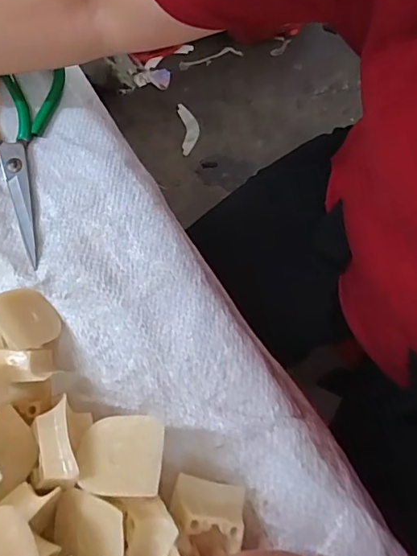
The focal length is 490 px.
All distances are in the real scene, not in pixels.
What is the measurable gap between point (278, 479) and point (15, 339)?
0.169 meters

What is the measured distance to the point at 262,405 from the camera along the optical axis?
0.334m

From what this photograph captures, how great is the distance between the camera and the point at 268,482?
0.327m

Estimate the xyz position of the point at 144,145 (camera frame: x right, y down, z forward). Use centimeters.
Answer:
(-14.9, -31.3, 112.1)

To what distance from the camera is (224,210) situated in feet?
1.660

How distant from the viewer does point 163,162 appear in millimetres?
1117

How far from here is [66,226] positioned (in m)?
0.339

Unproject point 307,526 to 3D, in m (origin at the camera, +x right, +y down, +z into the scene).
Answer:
(0.049, 0.127, 0.325)

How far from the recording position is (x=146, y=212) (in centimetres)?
35.0

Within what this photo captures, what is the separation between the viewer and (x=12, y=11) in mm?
269

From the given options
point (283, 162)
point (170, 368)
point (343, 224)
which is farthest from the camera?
point (283, 162)

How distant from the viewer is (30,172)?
342 millimetres

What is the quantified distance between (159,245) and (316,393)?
263 millimetres

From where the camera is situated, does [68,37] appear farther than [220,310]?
No

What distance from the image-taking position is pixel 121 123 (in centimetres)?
113.3

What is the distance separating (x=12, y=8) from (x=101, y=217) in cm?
15.5

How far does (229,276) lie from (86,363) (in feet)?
0.597

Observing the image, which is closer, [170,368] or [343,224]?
[170,368]

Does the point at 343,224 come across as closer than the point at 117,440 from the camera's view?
No

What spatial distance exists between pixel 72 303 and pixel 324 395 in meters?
0.292

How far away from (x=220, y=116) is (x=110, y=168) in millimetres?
872

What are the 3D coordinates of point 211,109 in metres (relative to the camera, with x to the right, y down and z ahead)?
(0.010, -0.409, 1.157)

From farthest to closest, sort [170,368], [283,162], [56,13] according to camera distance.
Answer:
[283,162] → [170,368] → [56,13]
